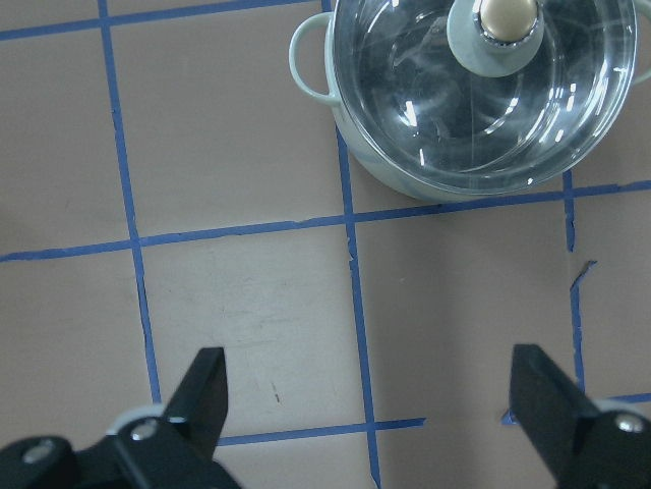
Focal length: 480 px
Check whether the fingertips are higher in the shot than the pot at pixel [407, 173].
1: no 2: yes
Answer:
1
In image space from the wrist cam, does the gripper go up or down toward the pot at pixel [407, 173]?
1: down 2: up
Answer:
2
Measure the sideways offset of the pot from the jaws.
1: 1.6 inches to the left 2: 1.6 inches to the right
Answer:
2
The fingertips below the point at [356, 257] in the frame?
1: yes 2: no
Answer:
1
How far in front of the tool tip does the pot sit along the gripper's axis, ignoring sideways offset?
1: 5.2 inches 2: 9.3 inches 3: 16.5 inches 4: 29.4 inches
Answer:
2
